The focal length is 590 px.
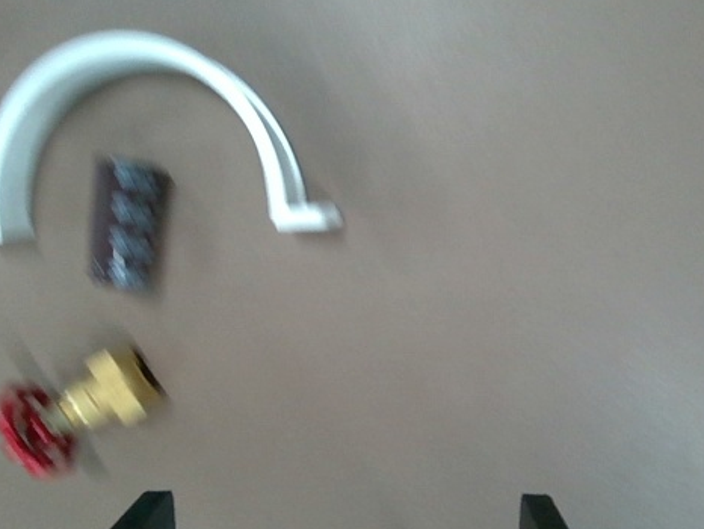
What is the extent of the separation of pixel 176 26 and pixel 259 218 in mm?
102

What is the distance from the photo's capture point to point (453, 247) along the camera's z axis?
0.285 meters

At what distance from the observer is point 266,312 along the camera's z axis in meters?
0.309

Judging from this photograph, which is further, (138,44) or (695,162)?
(138,44)

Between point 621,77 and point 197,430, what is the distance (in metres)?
0.279

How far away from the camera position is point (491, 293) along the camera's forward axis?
284 millimetres

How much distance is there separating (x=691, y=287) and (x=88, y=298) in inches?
12.24

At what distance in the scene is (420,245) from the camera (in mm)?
288

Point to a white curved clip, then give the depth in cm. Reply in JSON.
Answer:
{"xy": [136, 62], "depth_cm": 29.9}

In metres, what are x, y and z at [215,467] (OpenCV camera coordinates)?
(-0.077, 0.114, 0.326)

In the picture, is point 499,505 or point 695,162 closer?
point 695,162

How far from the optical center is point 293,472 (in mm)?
316

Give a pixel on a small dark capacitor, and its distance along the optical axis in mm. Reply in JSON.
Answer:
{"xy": [130, 221], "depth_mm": 292}

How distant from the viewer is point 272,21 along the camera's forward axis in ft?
0.954

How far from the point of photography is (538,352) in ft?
0.927

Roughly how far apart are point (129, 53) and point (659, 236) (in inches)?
10.38

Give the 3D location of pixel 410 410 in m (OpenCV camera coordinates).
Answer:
(0.030, 0.076, 0.299)

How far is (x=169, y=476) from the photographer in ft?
1.090

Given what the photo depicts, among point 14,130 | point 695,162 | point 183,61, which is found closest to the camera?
point 695,162
